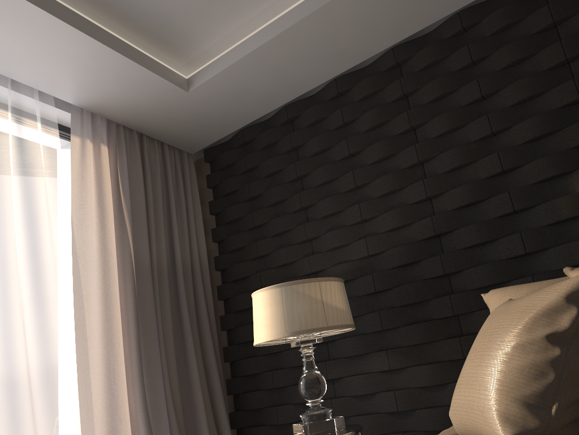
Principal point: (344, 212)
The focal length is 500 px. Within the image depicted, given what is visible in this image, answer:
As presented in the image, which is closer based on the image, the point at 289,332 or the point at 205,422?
the point at 289,332

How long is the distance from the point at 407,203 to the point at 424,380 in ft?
2.91

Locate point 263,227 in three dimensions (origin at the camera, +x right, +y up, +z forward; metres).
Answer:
(-0.52, -0.10, 3.20)

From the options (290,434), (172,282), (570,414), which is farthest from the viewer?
(172,282)

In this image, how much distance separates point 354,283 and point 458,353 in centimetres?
69

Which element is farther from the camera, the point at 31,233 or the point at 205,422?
the point at 205,422

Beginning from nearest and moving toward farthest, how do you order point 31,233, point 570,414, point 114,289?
point 570,414
point 31,233
point 114,289

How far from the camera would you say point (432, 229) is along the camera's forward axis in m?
2.49

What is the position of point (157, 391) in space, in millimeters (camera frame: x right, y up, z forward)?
(-1018, -970, 2708)

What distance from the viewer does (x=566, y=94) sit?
7.29 ft

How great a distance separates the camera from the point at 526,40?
236 cm

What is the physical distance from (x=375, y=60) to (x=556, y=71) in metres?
1.02

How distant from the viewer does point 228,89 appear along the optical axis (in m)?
2.93

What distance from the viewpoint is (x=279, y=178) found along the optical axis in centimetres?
318

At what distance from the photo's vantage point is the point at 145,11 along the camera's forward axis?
2.47 metres

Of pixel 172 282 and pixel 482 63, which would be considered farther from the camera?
pixel 172 282

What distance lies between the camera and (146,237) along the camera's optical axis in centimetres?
297

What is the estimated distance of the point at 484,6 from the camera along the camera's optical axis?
2.53 m

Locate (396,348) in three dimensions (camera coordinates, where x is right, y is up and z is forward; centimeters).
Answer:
(26, -69, 252)

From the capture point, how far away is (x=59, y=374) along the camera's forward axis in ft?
7.69

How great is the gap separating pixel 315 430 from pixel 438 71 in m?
1.85

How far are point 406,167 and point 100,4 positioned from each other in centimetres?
170

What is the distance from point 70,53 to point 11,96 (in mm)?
461
